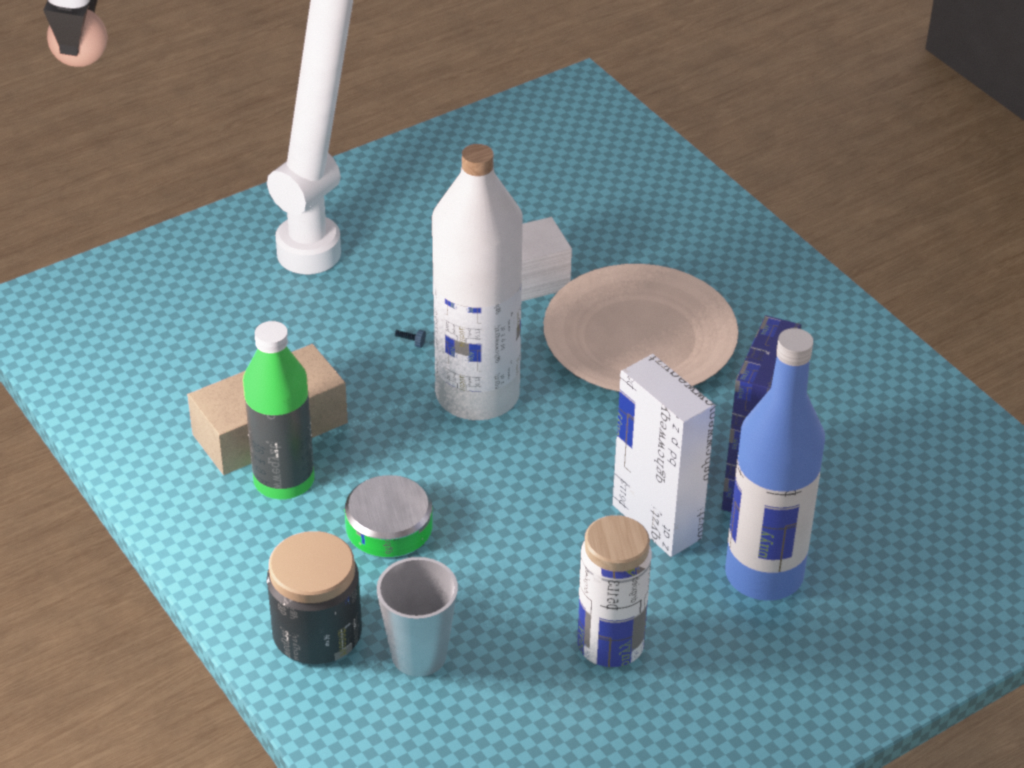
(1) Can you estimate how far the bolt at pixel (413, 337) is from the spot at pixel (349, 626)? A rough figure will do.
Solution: 0.4 metres
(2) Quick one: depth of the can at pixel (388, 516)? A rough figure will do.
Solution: 2.1 metres
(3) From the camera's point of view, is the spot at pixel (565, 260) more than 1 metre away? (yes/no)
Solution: Yes
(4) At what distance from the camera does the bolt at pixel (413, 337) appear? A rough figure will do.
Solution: 2.3 metres
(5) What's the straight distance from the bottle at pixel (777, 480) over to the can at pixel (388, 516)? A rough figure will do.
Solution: 0.4 metres
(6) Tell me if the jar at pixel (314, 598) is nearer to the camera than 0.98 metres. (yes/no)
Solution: No
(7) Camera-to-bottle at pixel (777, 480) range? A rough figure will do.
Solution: 2.0 metres
